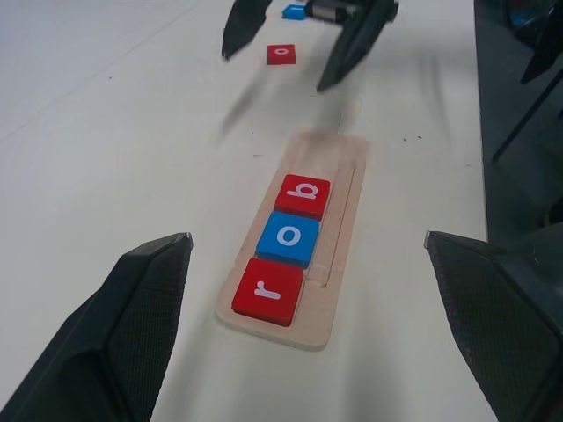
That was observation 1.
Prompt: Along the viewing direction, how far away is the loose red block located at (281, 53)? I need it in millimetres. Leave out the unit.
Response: 375

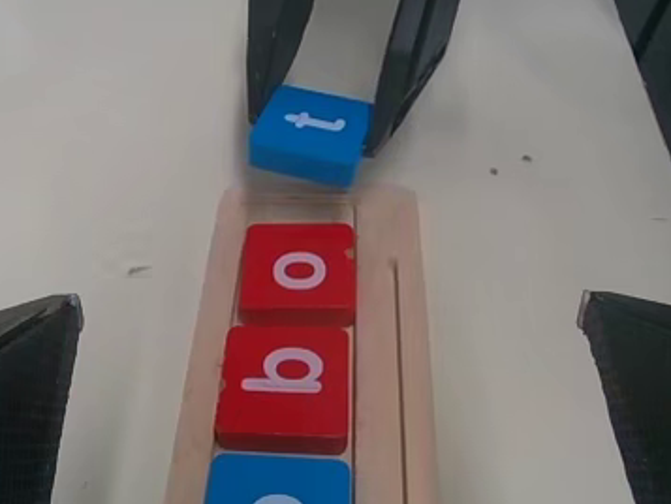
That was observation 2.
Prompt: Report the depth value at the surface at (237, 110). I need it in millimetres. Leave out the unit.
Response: 266

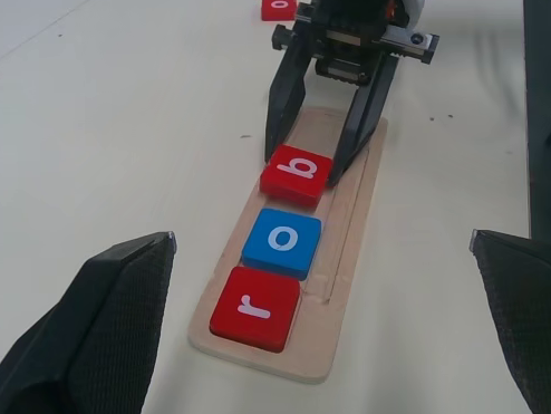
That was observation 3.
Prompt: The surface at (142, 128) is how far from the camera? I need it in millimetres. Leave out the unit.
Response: 278

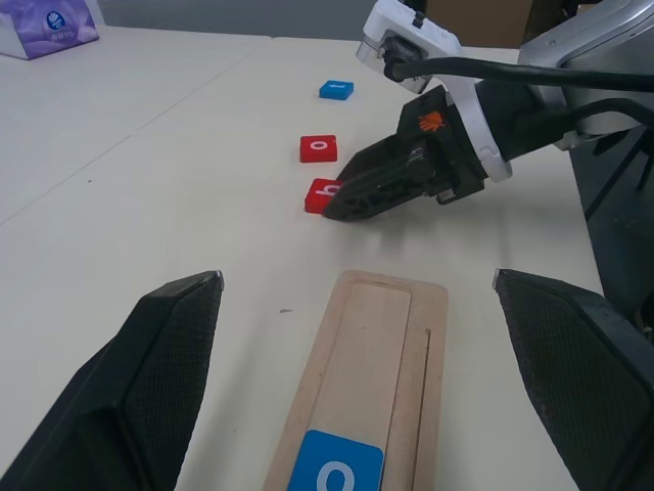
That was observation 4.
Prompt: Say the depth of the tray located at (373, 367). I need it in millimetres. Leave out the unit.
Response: 183

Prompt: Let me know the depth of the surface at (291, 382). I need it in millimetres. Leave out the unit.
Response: 183

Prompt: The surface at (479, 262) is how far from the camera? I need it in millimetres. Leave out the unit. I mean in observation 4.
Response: 238

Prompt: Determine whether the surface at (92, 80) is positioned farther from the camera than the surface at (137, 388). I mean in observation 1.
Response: yep

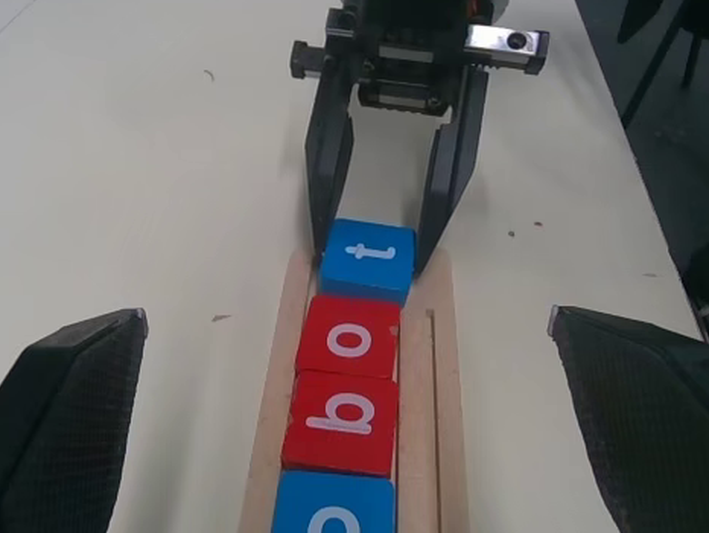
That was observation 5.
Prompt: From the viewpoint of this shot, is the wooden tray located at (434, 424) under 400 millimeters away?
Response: yep

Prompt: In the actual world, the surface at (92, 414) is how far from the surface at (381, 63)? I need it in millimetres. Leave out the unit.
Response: 180

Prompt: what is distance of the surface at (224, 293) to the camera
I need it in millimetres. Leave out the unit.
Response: 222

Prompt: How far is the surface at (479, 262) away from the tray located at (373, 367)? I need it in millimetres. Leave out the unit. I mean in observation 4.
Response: 99

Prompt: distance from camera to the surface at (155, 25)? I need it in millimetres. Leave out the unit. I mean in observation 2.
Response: 307

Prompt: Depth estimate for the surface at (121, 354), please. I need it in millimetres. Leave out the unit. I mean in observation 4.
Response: 65

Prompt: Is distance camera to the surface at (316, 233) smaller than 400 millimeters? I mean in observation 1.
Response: yep

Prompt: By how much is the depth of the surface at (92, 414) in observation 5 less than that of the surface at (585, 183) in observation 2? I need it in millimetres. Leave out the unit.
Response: 163

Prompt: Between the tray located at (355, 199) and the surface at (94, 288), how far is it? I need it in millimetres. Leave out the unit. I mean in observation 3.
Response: 171

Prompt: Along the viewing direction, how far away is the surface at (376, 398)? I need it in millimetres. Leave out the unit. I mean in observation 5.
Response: 177

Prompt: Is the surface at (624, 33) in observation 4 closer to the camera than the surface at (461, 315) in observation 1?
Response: nope

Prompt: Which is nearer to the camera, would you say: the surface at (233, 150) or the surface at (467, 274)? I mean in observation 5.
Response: surface at (467, 274)

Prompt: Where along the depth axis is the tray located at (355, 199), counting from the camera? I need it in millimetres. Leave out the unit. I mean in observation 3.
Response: 227

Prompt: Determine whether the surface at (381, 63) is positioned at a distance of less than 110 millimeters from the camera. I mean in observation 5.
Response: nope

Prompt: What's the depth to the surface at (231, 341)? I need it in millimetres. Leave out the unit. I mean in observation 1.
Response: 171

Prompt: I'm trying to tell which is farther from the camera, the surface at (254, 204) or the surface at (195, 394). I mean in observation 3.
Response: surface at (254, 204)

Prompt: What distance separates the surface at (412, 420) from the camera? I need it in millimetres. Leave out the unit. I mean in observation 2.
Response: 177

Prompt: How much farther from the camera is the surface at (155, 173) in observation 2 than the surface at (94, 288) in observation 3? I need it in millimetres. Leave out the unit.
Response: 170

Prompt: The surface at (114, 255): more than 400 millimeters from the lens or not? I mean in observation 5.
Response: nope

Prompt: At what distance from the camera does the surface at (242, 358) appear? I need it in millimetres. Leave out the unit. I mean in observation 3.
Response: 171

